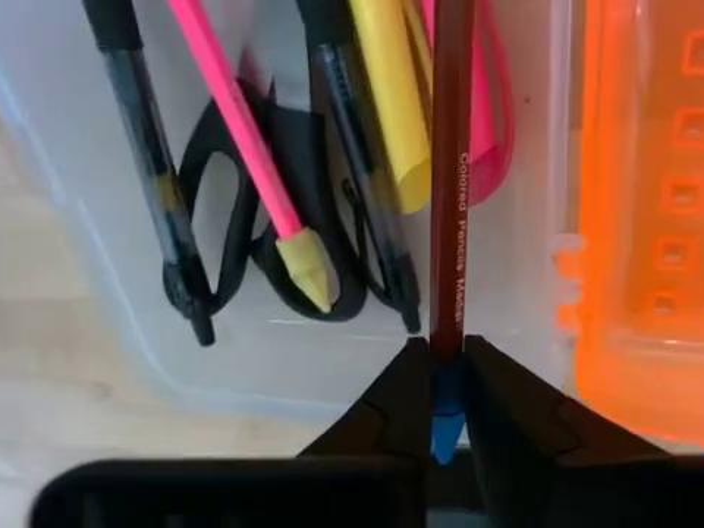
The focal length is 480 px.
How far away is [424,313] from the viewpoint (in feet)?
0.509

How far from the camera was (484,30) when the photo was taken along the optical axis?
0.112 metres

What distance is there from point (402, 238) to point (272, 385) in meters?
0.096

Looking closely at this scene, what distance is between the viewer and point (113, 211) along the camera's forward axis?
0.183m

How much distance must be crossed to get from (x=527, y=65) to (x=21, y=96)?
16.4cm

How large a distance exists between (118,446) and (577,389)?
0.782ft

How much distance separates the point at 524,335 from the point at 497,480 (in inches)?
3.18

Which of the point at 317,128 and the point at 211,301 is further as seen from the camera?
the point at 211,301

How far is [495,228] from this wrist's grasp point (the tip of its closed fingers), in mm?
46

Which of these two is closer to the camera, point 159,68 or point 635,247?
point 635,247

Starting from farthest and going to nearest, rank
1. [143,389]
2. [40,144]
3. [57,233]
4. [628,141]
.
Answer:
[143,389] > [57,233] > [40,144] > [628,141]

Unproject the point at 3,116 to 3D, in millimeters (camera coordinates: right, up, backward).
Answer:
(-121, 52, -178)

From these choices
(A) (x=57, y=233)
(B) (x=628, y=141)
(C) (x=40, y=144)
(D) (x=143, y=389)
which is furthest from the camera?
(D) (x=143, y=389)

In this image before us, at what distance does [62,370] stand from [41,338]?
2.0 centimetres

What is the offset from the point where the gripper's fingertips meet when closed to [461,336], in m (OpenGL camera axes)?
(0.004, 0.004, 0.002)

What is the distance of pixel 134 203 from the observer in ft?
0.581

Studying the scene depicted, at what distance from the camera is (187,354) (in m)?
0.209

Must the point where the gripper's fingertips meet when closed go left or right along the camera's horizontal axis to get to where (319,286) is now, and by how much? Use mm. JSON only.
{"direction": "left", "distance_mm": 31}

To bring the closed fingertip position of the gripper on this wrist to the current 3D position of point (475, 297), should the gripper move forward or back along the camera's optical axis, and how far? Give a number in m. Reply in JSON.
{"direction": "forward", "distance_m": 0.041}

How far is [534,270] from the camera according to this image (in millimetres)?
138

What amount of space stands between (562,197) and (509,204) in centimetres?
1.4

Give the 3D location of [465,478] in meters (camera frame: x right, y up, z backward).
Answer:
(0.041, -0.078, -0.168)

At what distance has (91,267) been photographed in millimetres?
202

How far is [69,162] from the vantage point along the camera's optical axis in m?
0.178

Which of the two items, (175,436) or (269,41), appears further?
(175,436)

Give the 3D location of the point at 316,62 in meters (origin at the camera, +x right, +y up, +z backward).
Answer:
(-0.009, 0.051, -0.122)

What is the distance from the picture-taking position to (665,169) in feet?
0.369
